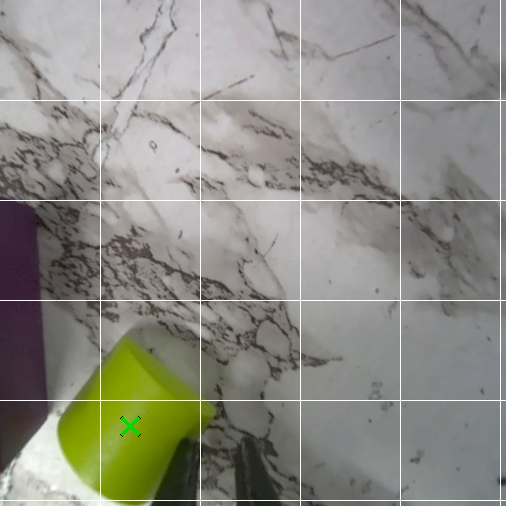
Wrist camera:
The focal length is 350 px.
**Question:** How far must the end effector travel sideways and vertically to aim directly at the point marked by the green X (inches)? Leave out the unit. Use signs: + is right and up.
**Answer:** -0.9, 0.5

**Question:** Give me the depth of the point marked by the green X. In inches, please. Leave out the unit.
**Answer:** 3.6

